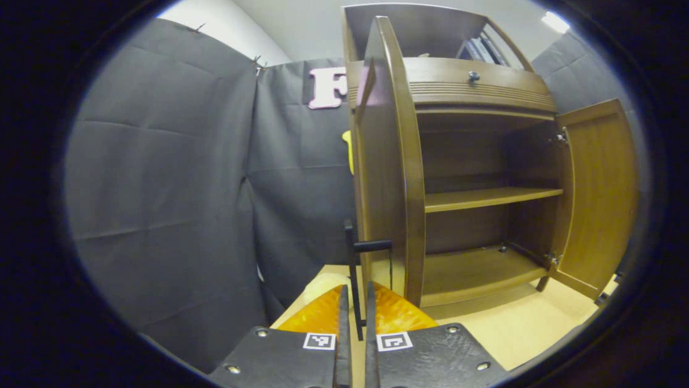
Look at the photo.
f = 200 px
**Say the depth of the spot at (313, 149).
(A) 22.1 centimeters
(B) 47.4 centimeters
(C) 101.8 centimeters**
C

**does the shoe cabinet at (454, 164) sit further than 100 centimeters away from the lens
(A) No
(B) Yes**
A

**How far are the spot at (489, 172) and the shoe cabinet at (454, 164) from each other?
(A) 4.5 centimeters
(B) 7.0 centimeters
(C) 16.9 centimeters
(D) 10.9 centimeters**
C

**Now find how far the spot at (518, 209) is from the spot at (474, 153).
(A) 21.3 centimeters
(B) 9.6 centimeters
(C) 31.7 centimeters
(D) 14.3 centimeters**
C

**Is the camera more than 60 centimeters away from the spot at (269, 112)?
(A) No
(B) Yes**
B

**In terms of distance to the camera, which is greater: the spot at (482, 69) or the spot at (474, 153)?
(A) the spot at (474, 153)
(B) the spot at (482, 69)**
A

